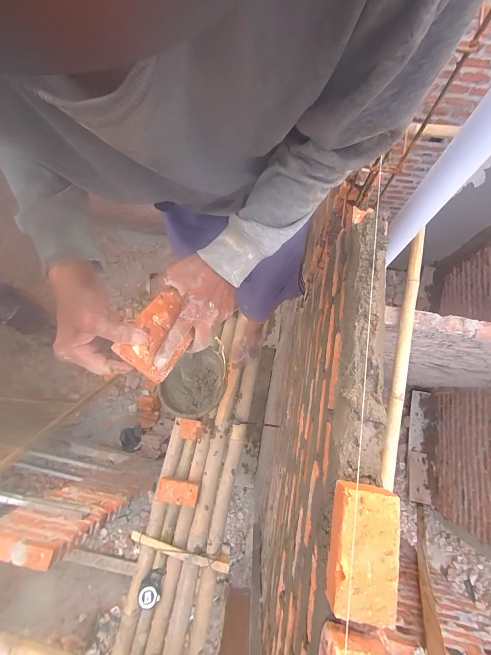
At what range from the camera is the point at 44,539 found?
1.330 metres

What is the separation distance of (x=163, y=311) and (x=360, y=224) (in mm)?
444

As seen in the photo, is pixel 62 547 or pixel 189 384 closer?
pixel 189 384

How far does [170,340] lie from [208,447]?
0.983 m

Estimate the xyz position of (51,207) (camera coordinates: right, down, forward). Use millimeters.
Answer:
(-238, -148, 333)

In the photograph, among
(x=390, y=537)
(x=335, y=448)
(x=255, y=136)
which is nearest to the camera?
(x=255, y=136)

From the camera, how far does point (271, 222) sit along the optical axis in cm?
36.6

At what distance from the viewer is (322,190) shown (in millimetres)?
362

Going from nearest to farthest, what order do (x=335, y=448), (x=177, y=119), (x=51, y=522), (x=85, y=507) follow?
(x=177, y=119)
(x=335, y=448)
(x=51, y=522)
(x=85, y=507)

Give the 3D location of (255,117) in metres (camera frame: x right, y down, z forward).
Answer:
(0.009, -0.189, 0.244)

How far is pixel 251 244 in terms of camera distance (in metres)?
0.366

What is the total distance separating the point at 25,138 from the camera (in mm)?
240

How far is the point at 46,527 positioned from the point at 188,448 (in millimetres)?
984

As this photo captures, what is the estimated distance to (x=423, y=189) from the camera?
27.56 inches

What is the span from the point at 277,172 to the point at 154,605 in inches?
57.74

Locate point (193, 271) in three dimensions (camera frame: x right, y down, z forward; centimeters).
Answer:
(-7.0, -7.6, 37.1)

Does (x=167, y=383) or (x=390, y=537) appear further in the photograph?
(x=167, y=383)

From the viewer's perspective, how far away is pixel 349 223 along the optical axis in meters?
0.617

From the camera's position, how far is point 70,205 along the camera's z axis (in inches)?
13.66

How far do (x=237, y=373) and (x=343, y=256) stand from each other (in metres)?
0.807

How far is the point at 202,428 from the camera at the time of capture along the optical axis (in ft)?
3.976

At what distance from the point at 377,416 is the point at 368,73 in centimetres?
43.1

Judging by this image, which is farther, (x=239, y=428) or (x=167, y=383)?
(x=239, y=428)
